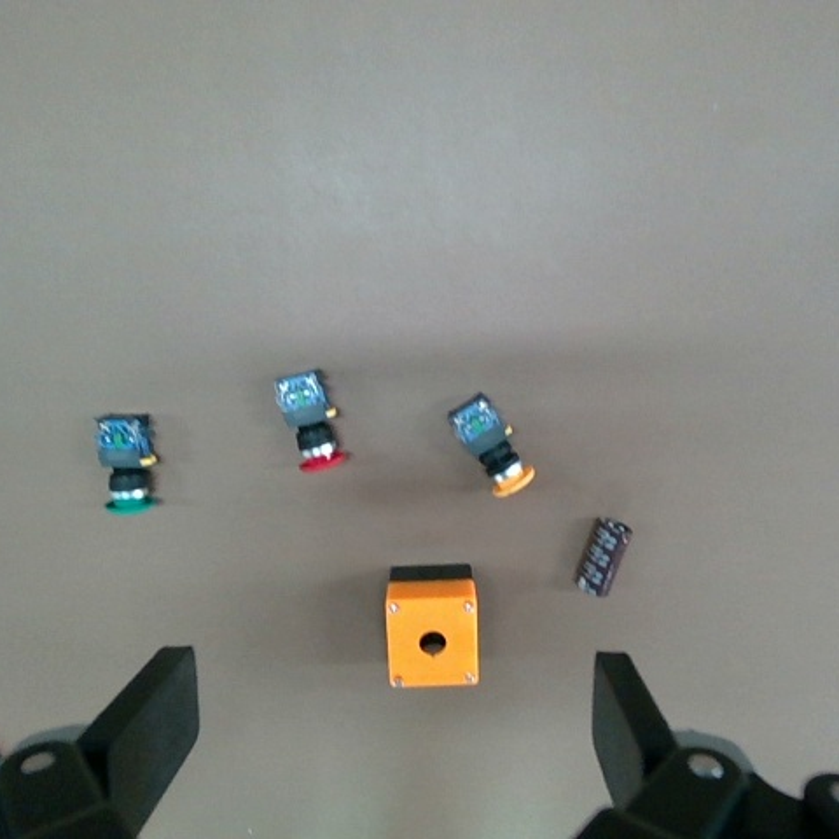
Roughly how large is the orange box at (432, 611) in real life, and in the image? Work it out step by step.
Actual size ≈ 9.6 cm
Edges: (432, 567), (432, 686)
Size in the image = 686 - 567 = 119 px
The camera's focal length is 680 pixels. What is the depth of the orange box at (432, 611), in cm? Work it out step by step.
Depth = focal length * actual size / size in the image = 680 * 9.6 / 119 = 54.9 cm
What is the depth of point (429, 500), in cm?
57.8
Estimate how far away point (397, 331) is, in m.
0.54
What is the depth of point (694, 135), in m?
0.51
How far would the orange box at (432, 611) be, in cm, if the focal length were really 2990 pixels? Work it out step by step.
Depth = focal length * actual size / size in the image = 2990 * 9.6 / 119 = 241.2 cm
